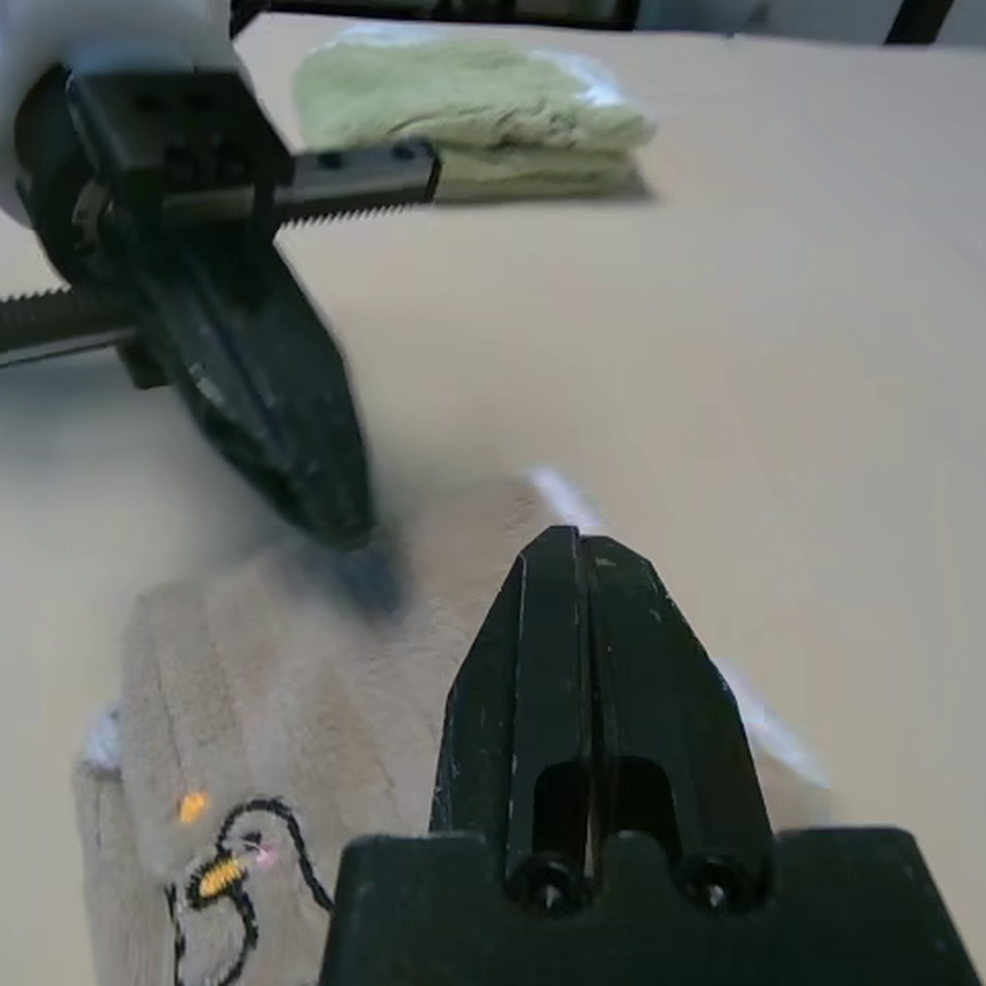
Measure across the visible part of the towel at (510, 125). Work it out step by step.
Physical span ≈ 18.0 cm
Edges: (295, 89), (635, 147)
Span in the image = sqrt((635 - 295)^2 + (147 - 89)^2) = 345 px
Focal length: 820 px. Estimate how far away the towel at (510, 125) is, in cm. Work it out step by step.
Depth = focal length * physical span / span in the image = 820 * 18.0 / 345 = 42.8 cm
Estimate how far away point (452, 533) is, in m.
0.243
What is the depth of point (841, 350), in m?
0.381
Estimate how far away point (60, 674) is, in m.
0.207
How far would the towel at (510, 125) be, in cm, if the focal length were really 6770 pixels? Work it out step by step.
Depth = focal length * physical span / span in the image = 6770 * 18.0 / 345 = 353.2 cm
